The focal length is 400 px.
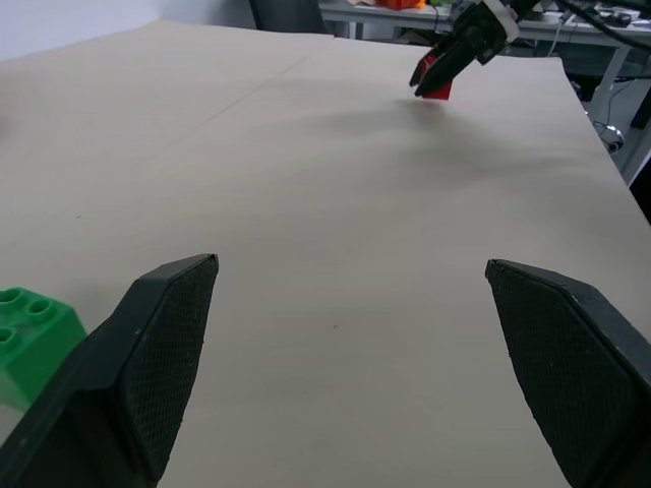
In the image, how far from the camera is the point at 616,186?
0.345m

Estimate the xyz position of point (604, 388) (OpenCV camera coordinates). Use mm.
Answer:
(44, 22, 62)

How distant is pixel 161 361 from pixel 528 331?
7.1 cm

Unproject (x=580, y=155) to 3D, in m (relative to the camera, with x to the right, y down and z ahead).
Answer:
(0.254, -0.090, 0.395)

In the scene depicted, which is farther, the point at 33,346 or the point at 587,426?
the point at 33,346

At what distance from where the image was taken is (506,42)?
16.15 inches

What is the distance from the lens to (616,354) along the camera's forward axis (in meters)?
0.061

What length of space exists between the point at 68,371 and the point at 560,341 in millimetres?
81

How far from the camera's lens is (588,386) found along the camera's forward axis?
65 millimetres

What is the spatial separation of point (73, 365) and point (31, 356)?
0.132 metres

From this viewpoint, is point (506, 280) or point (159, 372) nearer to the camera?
point (159, 372)

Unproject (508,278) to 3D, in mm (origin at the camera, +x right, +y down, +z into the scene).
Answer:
(42, 8, 93)

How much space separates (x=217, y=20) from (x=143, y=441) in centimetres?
110.2

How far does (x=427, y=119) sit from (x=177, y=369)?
432mm

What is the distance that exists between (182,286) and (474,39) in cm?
44.2

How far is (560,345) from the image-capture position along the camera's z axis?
0.071 metres

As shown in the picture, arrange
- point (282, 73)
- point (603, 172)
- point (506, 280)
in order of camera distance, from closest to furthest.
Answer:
1. point (506, 280)
2. point (603, 172)
3. point (282, 73)

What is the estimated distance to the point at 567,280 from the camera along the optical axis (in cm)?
7.9

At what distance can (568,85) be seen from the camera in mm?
572

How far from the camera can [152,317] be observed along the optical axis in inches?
2.58

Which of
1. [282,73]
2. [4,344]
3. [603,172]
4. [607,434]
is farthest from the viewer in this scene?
[282,73]

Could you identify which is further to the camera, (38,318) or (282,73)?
(282,73)

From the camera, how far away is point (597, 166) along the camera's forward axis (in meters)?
0.377
